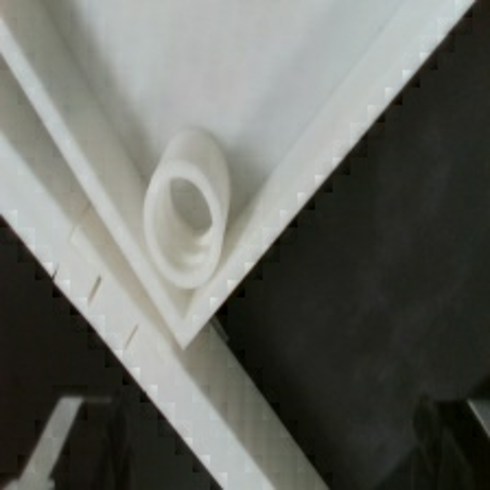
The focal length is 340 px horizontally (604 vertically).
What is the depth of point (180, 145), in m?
0.14
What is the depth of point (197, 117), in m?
0.15
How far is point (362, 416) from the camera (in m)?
0.19
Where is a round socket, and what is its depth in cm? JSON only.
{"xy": [193, 208], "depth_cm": 16.2}
